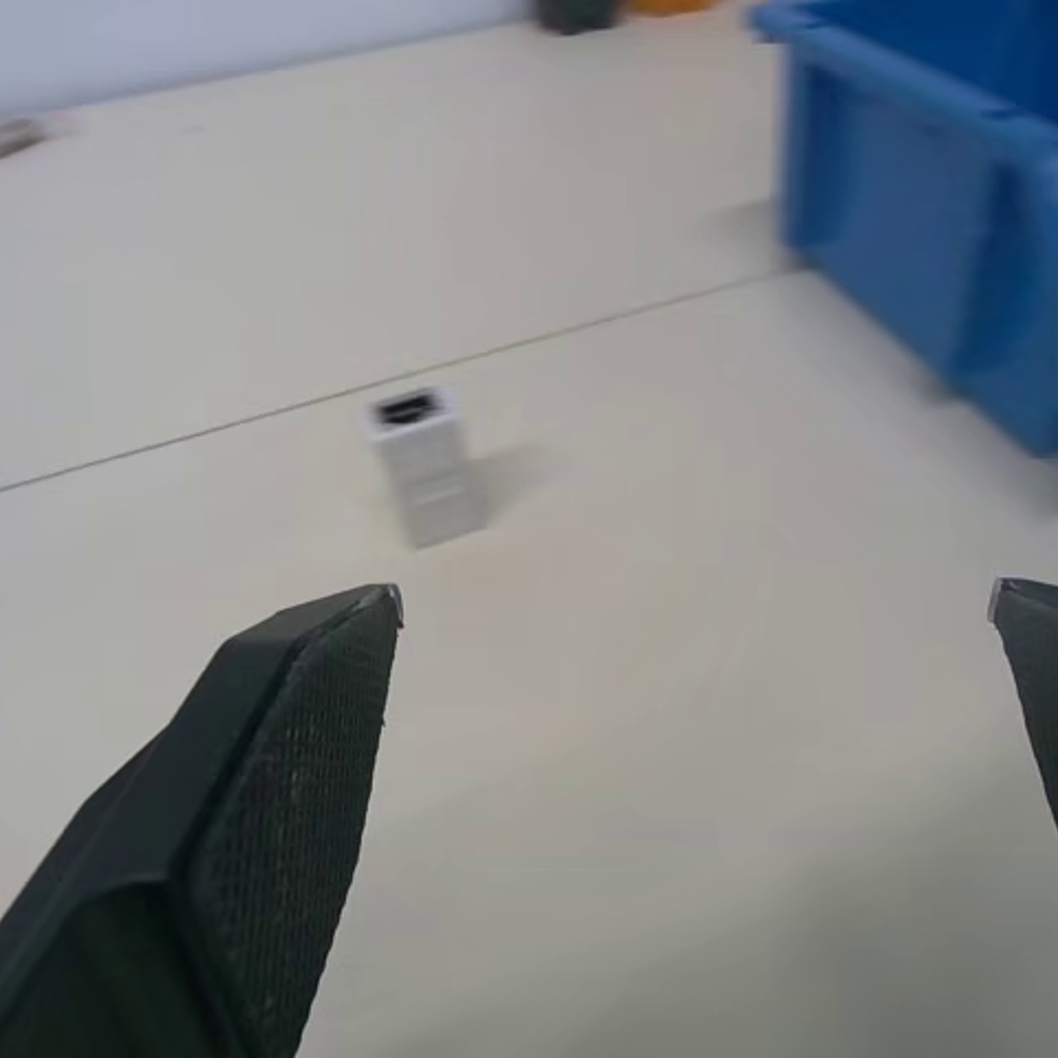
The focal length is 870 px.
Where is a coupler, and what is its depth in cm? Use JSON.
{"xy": [424, 459], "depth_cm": 20.8}
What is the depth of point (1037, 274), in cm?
21.7
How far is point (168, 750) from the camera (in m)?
0.065
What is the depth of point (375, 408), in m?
0.208
